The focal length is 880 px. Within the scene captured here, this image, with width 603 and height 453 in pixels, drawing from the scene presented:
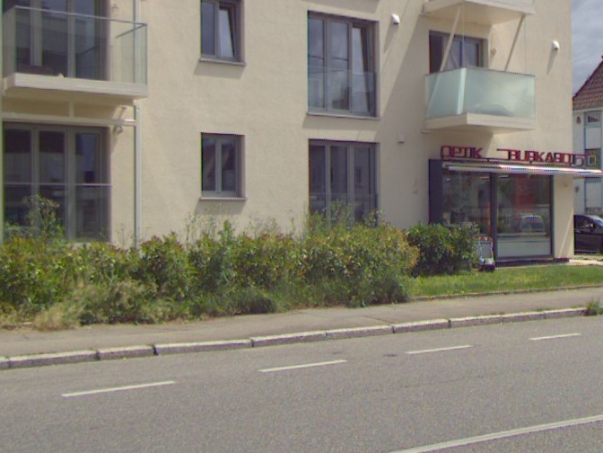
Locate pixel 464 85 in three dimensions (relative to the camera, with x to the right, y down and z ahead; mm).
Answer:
(3864, -3178, 20607)

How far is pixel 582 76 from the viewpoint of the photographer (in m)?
49.2

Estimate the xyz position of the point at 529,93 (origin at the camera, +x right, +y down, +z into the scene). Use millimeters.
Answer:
(6274, -3465, 23757)

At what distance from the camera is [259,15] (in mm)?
18992

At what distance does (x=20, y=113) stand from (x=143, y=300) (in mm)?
4826

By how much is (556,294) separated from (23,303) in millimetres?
9126

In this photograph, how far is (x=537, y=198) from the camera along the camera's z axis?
24494mm

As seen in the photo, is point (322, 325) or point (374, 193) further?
point (374, 193)

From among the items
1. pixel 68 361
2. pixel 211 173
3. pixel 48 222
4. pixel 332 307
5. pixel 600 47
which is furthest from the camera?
pixel 600 47

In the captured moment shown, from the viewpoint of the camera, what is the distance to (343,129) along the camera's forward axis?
20.3 metres

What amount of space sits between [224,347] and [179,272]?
2.58 metres

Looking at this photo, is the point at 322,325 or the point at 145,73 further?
the point at 145,73

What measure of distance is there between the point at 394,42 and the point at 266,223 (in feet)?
24.1

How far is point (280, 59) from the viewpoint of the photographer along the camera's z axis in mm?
19288

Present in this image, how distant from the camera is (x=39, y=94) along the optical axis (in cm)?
1564

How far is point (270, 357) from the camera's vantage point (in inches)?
388

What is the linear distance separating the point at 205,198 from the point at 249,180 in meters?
1.12

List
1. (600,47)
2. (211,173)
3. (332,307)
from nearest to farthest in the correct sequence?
(332,307) < (211,173) < (600,47)

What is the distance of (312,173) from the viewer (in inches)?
963

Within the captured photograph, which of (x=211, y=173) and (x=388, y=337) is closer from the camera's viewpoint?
(x=388, y=337)

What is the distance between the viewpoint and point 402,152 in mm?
21225

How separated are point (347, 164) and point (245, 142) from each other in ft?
9.45

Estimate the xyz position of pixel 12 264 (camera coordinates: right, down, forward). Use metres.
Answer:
(-3.79, 0.47, 11.89)
